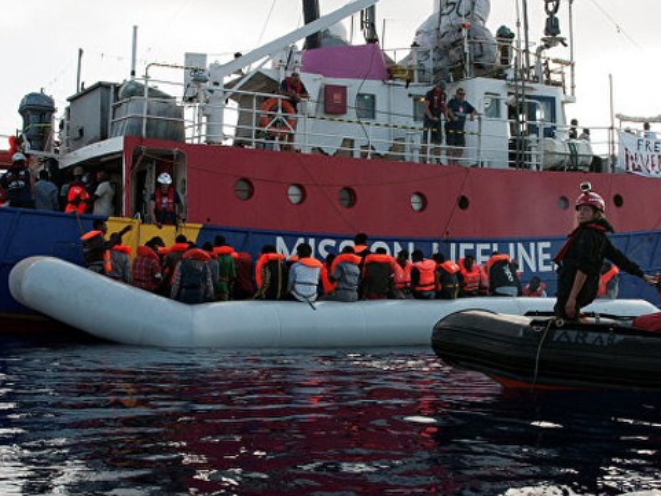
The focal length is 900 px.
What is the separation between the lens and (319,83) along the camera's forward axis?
18304 mm

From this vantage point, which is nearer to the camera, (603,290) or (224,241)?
(224,241)

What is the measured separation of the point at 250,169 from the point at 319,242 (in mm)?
1772

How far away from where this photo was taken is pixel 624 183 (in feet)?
65.4

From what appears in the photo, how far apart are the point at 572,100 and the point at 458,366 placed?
14249 millimetres

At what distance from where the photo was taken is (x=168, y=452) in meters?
5.11

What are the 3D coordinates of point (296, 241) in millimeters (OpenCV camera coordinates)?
(-607, -123, 15647)

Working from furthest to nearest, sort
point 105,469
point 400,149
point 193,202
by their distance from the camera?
point 400,149, point 193,202, point 105,469

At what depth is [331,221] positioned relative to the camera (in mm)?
16365

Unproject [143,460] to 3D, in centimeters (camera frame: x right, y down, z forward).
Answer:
(-102, 117, 486)

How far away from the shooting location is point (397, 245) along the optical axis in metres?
16.6

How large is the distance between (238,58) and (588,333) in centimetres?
889

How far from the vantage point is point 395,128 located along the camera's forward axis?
58.2ft

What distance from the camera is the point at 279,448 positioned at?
540 centimetres

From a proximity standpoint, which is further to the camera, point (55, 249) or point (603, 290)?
point (603, 290)

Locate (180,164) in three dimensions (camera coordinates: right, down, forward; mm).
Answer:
(-2624, -1470, 15496)

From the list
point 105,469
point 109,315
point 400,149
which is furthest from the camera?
point 400,149

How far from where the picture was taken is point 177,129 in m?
15.8

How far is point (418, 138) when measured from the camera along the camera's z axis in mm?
18678

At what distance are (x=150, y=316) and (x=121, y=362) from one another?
222cm

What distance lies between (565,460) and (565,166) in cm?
1559

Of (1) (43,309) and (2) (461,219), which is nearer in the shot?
(1) (43,309)

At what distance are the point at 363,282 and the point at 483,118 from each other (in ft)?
18.9
